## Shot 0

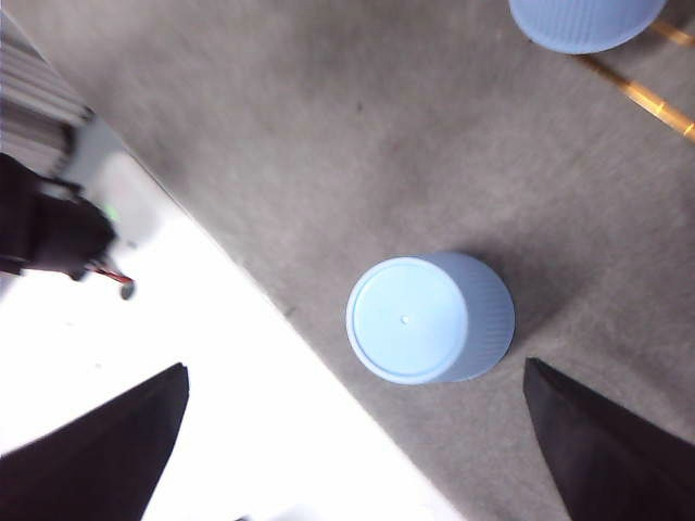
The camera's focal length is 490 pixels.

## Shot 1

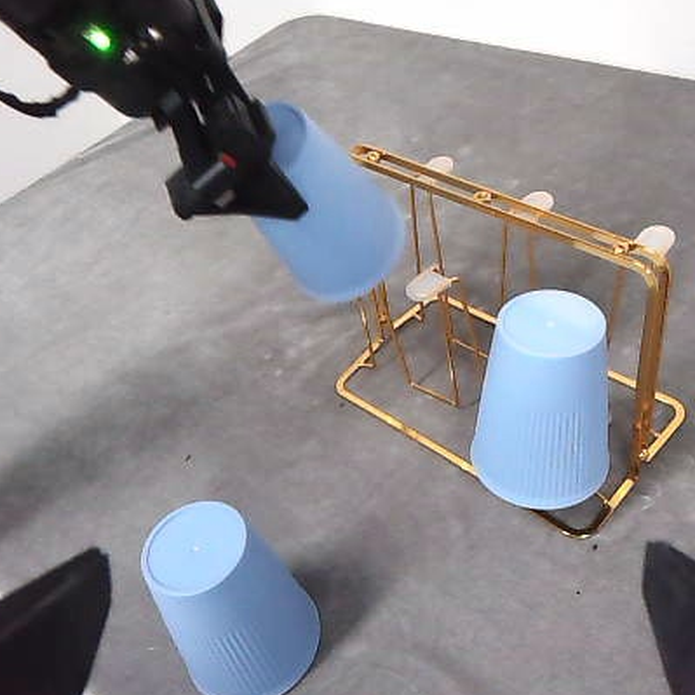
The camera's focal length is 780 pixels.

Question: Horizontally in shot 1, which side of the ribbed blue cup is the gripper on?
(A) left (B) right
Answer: B

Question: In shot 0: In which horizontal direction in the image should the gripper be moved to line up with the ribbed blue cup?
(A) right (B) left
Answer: A

